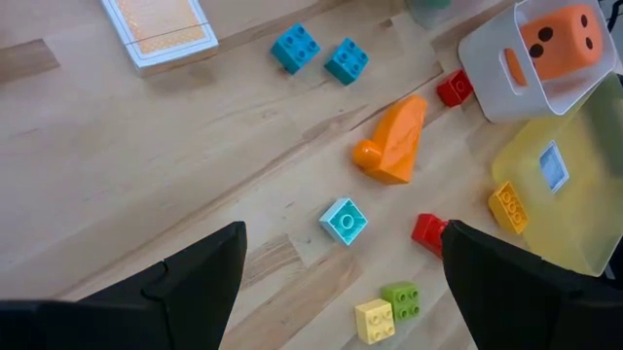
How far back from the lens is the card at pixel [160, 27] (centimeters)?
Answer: Approx. 24.2 cm.
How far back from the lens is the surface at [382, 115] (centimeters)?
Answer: Approx. 34.9 cm.
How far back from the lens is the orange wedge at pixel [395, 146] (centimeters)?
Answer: Approx. 31.3 cm.
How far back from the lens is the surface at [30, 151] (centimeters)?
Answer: Approx. 21.7 cm.
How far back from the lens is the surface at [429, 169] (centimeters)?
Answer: Approx. 37.3 cm.
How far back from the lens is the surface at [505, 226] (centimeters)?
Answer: Approx. 40.4 cm.
